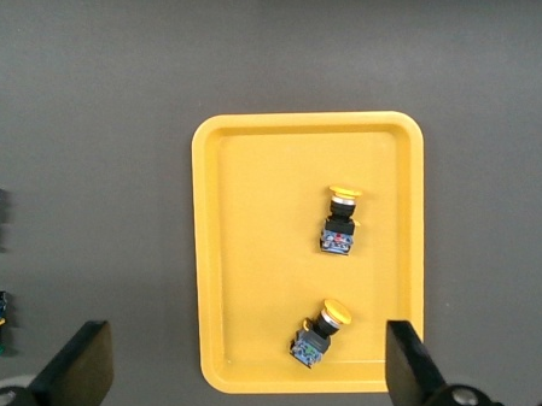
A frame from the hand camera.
Query: depth from camera for point [42, 109]
Result: approx. 56.3 cm
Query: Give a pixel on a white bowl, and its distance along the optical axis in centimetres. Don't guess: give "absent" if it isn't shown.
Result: absent
Query: Give a pixel on a yellow tray, and its distance along the optical axis in centimetres. Don't guess: give "absent" if it isn't shown.
Result: [213, 257], 56.5 cm
Query: camera to point [233, 299] distance pls
Result: approx. 58.9 cm
